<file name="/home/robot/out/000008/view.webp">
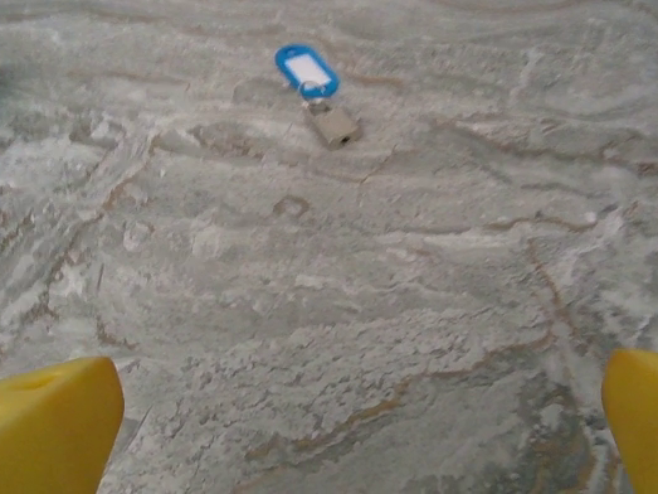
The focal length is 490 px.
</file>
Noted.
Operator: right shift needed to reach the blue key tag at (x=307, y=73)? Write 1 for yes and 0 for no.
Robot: 0
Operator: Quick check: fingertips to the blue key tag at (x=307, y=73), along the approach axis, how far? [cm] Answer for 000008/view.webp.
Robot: 18.9 cm.
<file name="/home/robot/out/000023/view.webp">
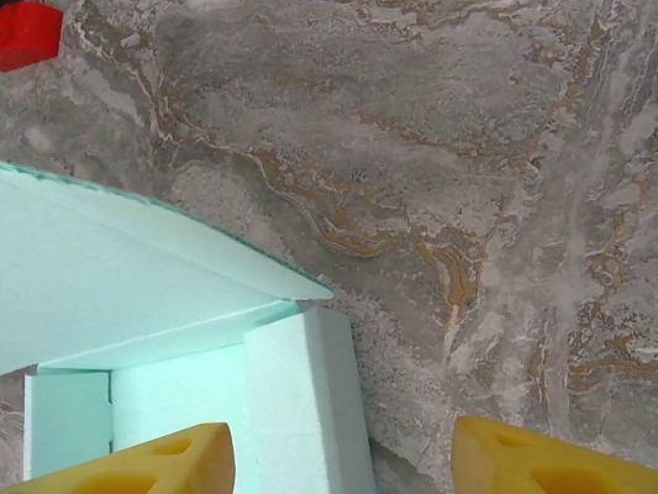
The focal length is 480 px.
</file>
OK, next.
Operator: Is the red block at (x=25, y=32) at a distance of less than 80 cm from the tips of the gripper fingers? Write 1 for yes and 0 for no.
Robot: 1
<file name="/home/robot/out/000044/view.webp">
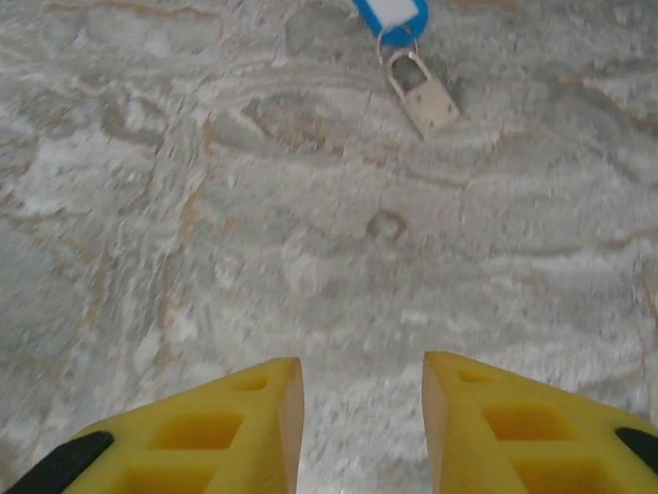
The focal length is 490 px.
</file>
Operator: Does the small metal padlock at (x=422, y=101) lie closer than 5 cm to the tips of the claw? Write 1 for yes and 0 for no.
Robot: 0
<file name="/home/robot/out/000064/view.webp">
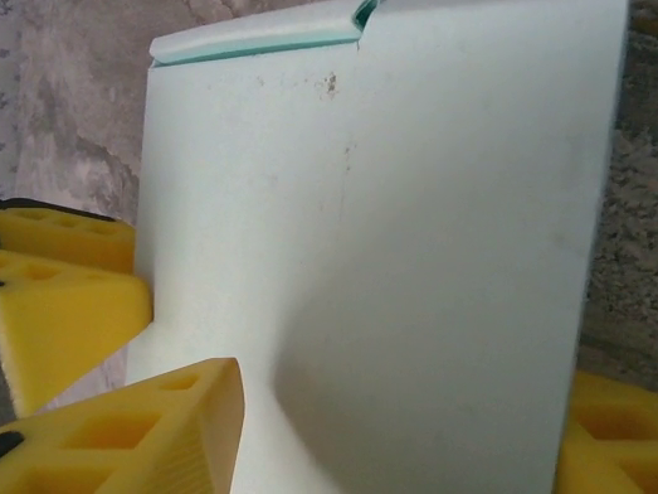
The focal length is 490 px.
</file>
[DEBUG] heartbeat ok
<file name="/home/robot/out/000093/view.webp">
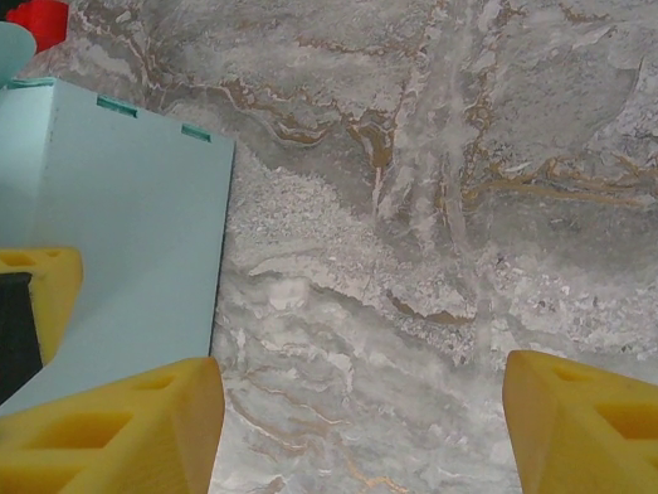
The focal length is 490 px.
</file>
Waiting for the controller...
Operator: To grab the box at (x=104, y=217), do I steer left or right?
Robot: Left.
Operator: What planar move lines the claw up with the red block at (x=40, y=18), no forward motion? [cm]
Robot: Left by 25.1 cm, then up by 3.2 cm.
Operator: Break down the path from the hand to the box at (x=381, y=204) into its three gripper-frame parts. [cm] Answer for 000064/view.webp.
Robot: Right by 0.3 cm, then up by 3.8 cm, then back by 0.2 cm.
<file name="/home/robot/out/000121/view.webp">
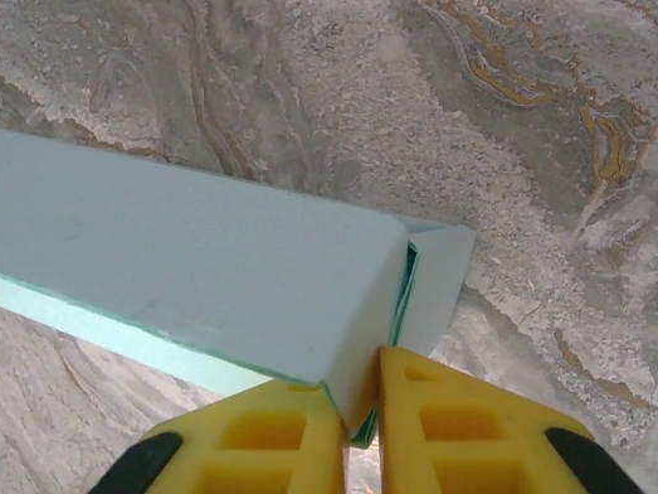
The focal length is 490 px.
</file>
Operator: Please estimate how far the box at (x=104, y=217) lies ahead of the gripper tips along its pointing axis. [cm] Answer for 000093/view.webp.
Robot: 11.5 cm.
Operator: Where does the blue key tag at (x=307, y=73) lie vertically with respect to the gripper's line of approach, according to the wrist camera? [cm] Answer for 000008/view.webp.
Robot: Up by 1.8 cm.
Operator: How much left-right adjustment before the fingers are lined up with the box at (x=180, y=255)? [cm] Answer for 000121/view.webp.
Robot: Left by 3.6 cm.
